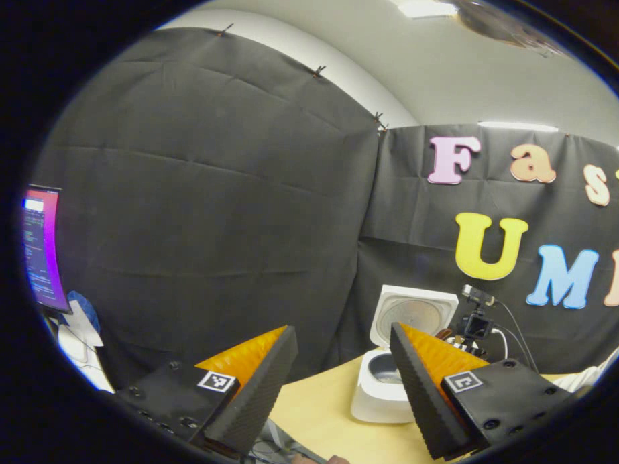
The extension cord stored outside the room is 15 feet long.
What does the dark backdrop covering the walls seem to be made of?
It seems to be made of fabric.

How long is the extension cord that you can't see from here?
The extension cord is 15 feet long.

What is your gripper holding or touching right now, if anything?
Nothing, it seems

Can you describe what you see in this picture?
A two-fingered gripper is open above a light wooden-looking table with an open white rice cooker on it, in front of dark curtains decorated with colorful letters.

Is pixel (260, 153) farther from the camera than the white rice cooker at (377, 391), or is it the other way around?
pixel (260, 153)

